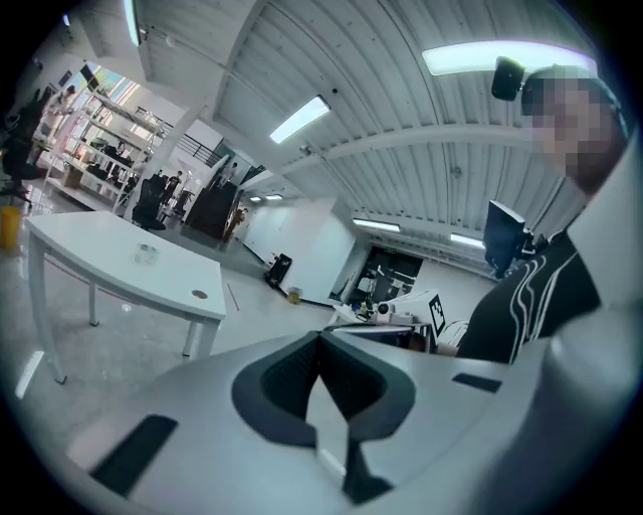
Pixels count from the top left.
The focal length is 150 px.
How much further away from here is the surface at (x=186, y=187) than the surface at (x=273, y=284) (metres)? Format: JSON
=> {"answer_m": 1.25}
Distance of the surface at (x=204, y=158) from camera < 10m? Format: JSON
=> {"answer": true}
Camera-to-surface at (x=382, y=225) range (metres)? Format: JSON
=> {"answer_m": 3.00}
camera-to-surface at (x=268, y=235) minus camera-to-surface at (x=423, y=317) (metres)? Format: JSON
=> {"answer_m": 4.80}
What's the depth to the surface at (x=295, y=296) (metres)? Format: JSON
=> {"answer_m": 3.43}
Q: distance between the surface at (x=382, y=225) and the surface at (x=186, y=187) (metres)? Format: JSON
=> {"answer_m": 7.78}
